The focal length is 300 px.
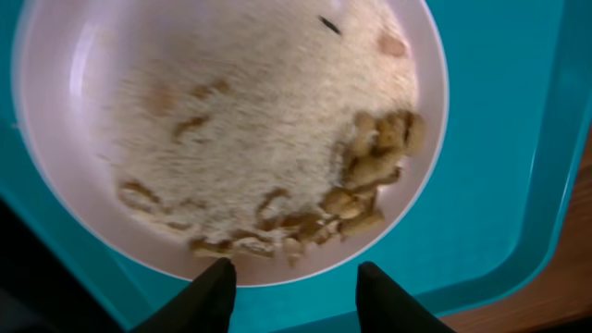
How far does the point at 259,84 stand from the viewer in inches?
5.45

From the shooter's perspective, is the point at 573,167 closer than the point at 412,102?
No

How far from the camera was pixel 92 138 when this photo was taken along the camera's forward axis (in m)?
0.14

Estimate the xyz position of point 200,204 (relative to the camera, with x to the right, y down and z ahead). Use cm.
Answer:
(-5.3, 2.1, 16.5)

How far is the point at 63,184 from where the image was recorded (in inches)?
5.94

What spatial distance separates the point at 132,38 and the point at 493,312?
13.17 inches

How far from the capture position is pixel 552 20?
144 mm

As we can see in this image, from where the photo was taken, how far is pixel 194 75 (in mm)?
134

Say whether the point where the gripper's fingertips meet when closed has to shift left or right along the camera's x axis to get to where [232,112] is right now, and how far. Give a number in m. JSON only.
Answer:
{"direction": "left", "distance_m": 0.030}

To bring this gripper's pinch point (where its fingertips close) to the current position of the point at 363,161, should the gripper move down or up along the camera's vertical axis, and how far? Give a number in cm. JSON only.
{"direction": "up", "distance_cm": 3.7}

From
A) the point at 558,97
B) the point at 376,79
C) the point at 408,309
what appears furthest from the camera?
the point at 558,97

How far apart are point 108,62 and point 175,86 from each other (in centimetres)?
2.9

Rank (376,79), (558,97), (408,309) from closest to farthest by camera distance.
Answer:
(408,309) → (376,79) → (558,97)

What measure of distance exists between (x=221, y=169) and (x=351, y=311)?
0.532 feet

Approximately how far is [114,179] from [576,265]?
34.3cm

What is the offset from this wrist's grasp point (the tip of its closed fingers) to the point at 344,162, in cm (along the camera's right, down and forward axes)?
(2.6, -3.6, 6.2)

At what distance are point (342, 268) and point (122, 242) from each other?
141 mm

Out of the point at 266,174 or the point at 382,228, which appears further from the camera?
the point at 382,228

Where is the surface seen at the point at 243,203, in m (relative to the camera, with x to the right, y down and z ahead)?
(-0.030, 0.020, 0.167)

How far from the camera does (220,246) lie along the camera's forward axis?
181 millimetres

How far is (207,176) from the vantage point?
15.7cm

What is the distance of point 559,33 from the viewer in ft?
0.48

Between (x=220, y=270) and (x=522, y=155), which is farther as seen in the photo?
(x=522, y=155)

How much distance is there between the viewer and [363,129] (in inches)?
5.84

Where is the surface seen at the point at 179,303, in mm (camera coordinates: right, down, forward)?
(-25, 29, 64)

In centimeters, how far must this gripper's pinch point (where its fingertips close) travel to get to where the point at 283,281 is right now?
10.7

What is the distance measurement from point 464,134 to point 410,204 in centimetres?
5.0
